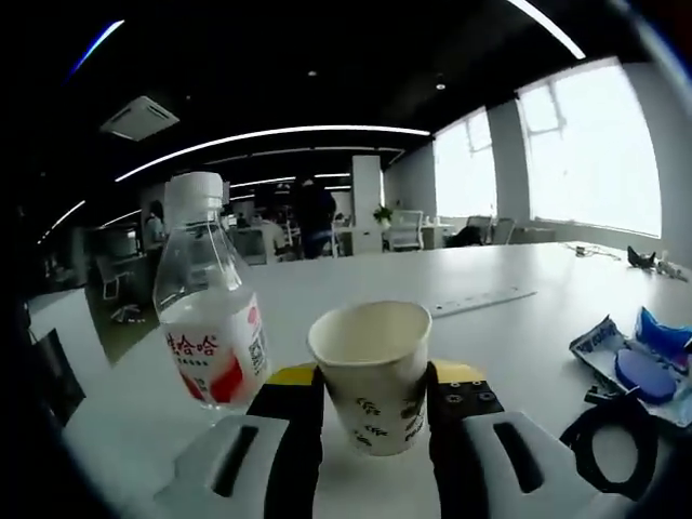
**Question:** How far does the camera sit from the cup @ 371,373?
**Answer:** I'd say 0.081 meters.

**Question:** How far does the camera sit from the surface at 390,227?
**Answer:** Estimated at 3.114 meters.

**Question:** the depth at the bottle @ 208,308?
**Answer:** About 0.081 meters from the camera.

**Question:** What's the difference between how far the surface at 518,214 is and how far the surface at 473,330 is from the camera?
**Answer:** My estimate is 2.090 meters.

**Question:** Does the camera see the surface at 248,400 from a shorter distance than the surface at 460,281? Yes or no?
**Answer:** yes

